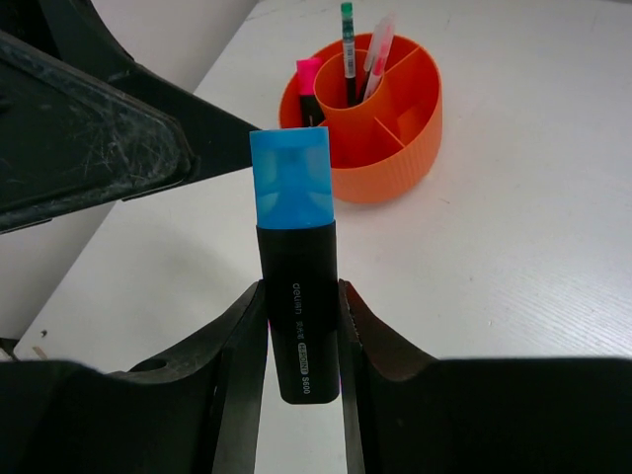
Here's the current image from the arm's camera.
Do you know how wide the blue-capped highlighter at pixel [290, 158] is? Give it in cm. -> Looks like 2.6 centimetres.
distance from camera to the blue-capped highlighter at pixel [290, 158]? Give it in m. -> It's 0.122 metres away.
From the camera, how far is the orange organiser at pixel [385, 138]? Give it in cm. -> That's 33.5 centimetres.
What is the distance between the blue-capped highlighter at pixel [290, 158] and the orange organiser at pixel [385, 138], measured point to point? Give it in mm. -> It comes to 231 millimetres.
